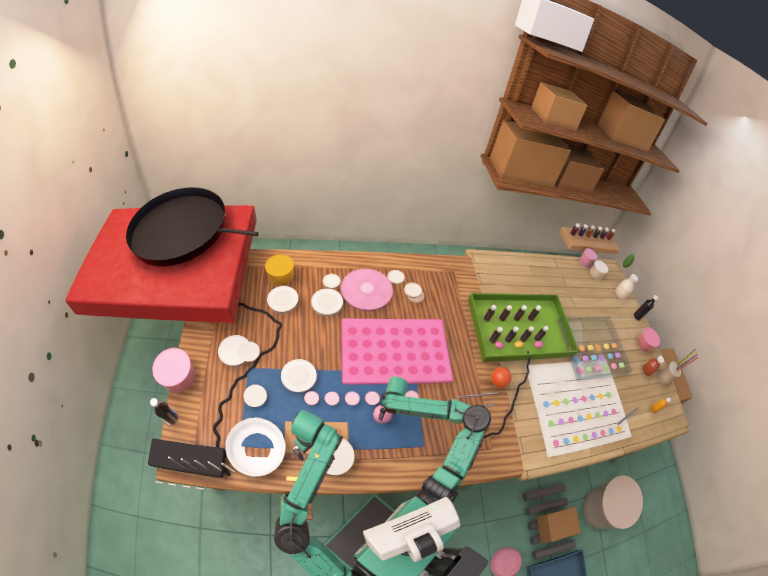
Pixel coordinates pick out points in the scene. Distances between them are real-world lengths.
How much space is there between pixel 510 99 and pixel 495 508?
256.3 cm

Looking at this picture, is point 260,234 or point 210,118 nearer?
point 210,118

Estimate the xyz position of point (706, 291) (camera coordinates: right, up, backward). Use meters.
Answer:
(2.465, -0.027, -2.043)

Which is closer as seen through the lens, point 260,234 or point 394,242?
point 260,234

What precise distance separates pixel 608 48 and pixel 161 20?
2773 mm

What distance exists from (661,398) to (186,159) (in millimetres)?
3536

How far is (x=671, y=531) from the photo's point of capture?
174.6 centimetres

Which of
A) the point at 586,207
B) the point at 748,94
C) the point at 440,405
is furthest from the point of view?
the point at 586,207

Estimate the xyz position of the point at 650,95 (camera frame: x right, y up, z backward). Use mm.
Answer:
(1612, 1164, -1592)

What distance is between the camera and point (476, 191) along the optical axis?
9.172 ft

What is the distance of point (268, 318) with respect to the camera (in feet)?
5.55

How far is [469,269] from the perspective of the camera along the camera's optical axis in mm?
2077

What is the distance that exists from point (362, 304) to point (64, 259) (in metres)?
1.74

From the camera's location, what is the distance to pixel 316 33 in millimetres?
1754

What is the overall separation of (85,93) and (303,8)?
4.564 ft

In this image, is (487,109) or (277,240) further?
(277,240)

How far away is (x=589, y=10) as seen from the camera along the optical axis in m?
1.50

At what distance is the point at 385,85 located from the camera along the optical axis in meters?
2.07

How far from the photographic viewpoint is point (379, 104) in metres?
2.17

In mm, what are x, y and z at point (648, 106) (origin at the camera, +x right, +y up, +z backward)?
(1879, 1289, -1906)

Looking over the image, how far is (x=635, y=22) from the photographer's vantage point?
1.60 m

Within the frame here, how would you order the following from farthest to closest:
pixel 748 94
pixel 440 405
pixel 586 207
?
1. pixel 586 207
2. pixel 748 94
3. pixel 440 405

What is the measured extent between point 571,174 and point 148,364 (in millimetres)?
3207
